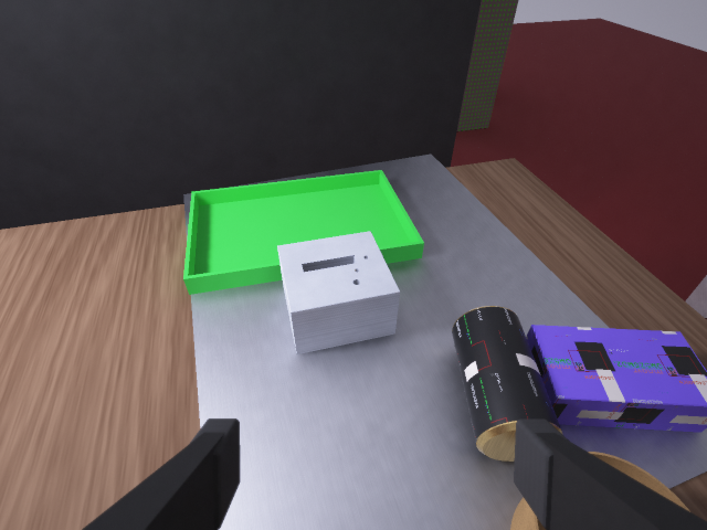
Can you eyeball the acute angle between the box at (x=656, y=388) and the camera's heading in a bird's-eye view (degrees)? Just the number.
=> 87
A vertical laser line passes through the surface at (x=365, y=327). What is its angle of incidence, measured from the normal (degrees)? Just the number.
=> 90
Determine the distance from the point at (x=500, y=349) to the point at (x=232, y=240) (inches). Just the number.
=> 14.7
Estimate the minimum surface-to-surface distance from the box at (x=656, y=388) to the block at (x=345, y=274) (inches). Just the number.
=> 5.1
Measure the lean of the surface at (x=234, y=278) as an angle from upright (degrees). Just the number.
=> 0
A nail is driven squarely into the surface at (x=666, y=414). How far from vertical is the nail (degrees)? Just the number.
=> 90
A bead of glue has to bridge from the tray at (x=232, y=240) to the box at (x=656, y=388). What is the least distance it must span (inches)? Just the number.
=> 6.7
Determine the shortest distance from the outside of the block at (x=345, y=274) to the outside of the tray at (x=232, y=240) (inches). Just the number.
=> 0.4
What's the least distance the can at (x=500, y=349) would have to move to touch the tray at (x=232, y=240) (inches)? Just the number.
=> 5.4
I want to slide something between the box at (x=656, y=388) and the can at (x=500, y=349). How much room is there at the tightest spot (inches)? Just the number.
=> 0.2
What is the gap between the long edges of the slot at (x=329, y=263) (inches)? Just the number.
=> 0.5
